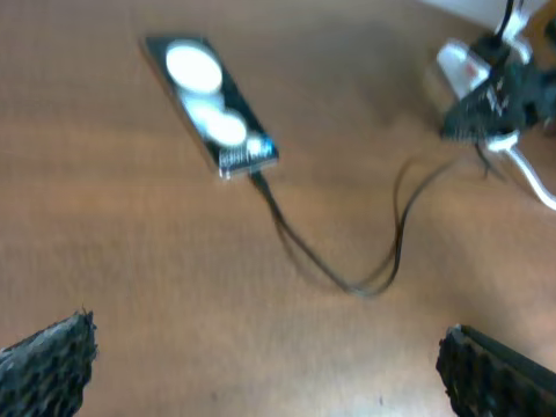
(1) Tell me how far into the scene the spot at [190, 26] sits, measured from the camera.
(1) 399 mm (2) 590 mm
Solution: (1)
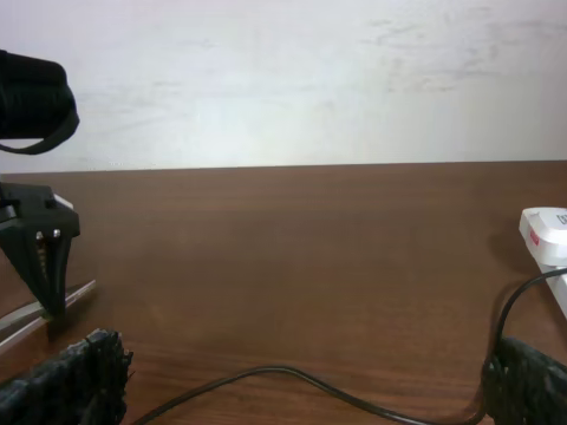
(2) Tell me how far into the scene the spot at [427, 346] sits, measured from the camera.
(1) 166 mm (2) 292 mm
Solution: (2)
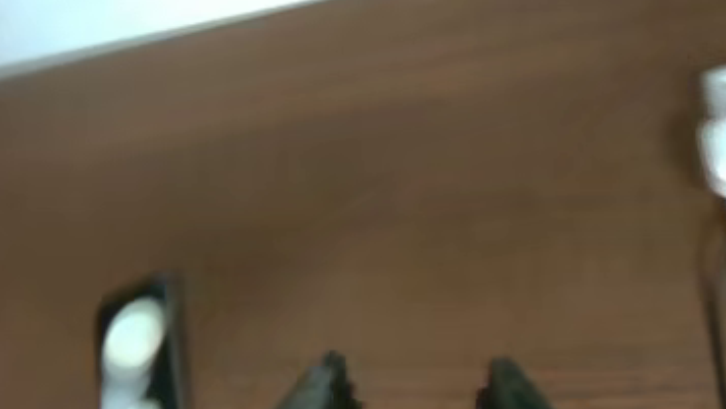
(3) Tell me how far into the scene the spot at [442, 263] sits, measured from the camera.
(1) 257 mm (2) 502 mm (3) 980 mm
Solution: (2)
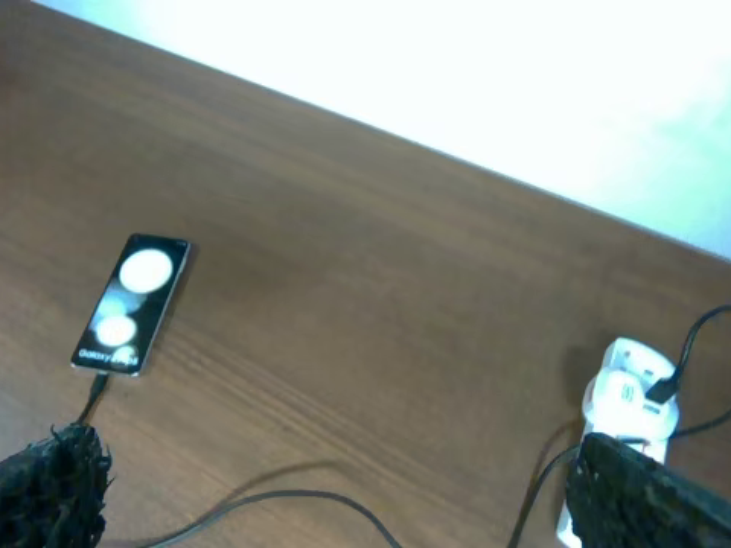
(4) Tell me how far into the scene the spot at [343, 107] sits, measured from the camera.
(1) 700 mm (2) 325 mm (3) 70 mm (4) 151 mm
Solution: (1)
